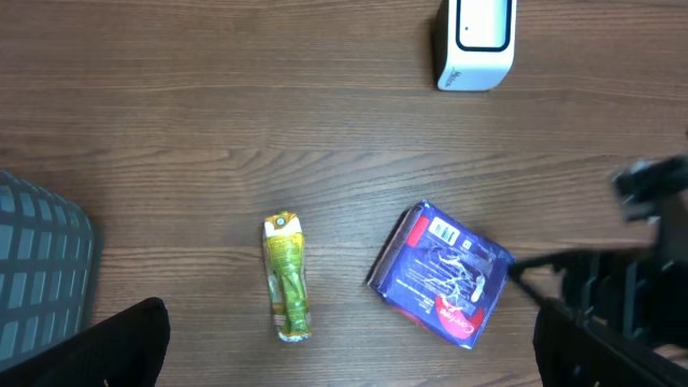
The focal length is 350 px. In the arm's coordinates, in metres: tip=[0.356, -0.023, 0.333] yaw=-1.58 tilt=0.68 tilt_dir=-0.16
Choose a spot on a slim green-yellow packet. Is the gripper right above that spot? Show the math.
Slim green-yellow packet: at (283, 234)
Going straight down, the gripper lands at: (311, 280)
Offset right in the image ≈ -0.033 m
Offset up in the image ≈ 0.051 m
Image right, in the arm's axes = (cos(yaw), sin(yaw)) = (cos(-1.58), sin(-1.58)) = (-0.009, -1.000)
Image up, in the arm's axes = (-sin(yaw), cos(yaw)) = (1.000, -0.009)
Move = offset right · image right + offset up · image up = -0.033 · (-0.009, -1.000) + 0.051 · (1.000, -0.009) = (0.051, 0.033) m
Goal = tip + move = (0.356, -0.023) + (0.051, 0.033) = (0.407, 0.010) m
Distance to move = √(0.051² + 0.033²) = 0.061 m
Lined up (within 0.02 m)? 0.061 ≥ 0.02, so no
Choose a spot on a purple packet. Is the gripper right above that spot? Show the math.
Purple packet: at (438, 274)
Going straight down, the gripper lands at: (311, 280)
Offset right in the image ≈ 0.137 m
Offset up in the image ≈ 0.009 m
Image right, in the arm's axes = (cos(yaw), sin(yaw)) = (cos(-1.58), sin(-1.58)) = (-0.009, -1.000)
Image up, in the arm's axes = (-sin(yaw), cos(yaw)) = (1.000, -0.009)
Move = offset right · image right + offset up · image up = 0.137 · (-0.009, -1.000) + 0.009 · (1.000, -0.009) = (0.008, -0.137) m
Goal = tip + move = (0.356, -0.023) + (0.008, -0.137) = (0.364, -0.160) m
Distance to move = √(0.008² + (-0.137)²) = 0.137 m
Lined up (within 0.02 m)? 0.137 ≥ 0.02, so no
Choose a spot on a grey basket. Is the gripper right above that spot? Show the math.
Grey basket: at (51, 242)
Going straight down, the gripper lands at: (311, 280)
Offset right in the image ≈ -0.239 m
Offset up in the image ≈ 0.036 m
Image right, in the arm's axes = (cos(yaw), sin(yaw)) = (cos(-1.58), sin(-1.58)) = (-0.009, -1.000)
Image up, in the arm's axes = (-sin(yaw), cos(yaw)) = (1.000, -0.009)
Move = offset right · image right + offset up · image up = -0.239 · (-0.009, -1.000) + 0.036 · (1.000, -0.009) = (0.038, 0.239) m
Goal = tip + move = (0.356, -0.023) + (0.038, 0.239) = (0.394, 0.216) m
Distance to move = √(0.038² + 0.239²) = 0.242 m
Lined up (within 0.02 m)? 0.242 ≥ 0.02, so no
